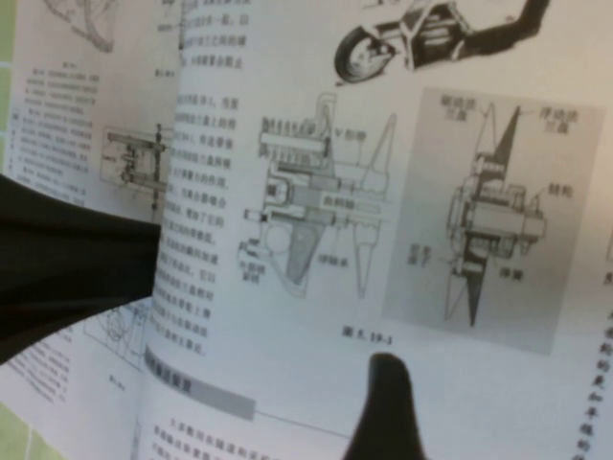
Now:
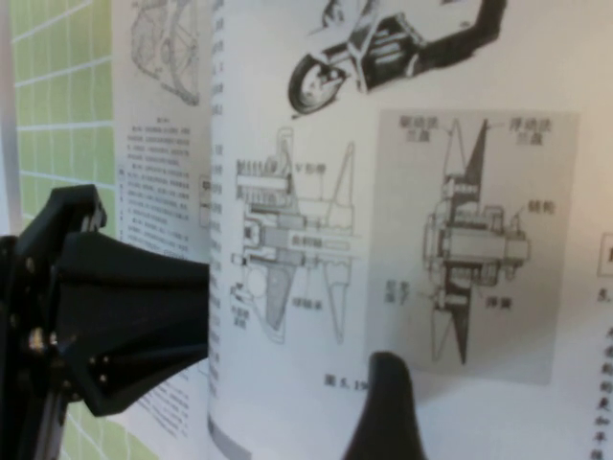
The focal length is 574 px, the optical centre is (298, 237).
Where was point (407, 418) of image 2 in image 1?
on the gripper
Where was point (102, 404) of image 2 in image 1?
out of view
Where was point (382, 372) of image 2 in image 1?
on the gripper
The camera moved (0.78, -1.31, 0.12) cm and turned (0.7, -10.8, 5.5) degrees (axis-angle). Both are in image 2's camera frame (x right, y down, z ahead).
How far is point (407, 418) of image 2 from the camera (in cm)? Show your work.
Same point in image 1: it moves with the camera, so can't triangulate
Estimated depth ≈ 9.1 cm
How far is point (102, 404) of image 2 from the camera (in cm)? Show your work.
Same point in image 1: out of view, so can't triangulate
Estimated depth ≈ 20.3 cm
